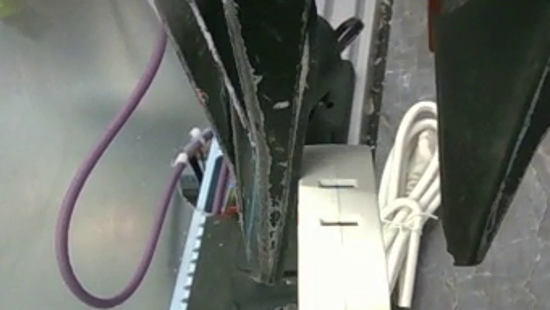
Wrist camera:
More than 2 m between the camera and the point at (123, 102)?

Nope.

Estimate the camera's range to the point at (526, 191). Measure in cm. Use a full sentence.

The range from the camera to the point at (526, 191) is 48.6 cm.

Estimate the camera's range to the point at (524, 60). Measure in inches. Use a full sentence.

The z-distance from the camera to the point at (524, 60) is 5.8 in.

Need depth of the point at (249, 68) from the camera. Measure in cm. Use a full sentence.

In camera coordinates, the point at (249, 68) has a depth of 13.3 cm.

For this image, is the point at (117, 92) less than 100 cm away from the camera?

Yep.

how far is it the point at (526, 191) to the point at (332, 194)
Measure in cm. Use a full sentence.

The point at (526, 191) and the point at (332, 194) are 38.3 cm apart.

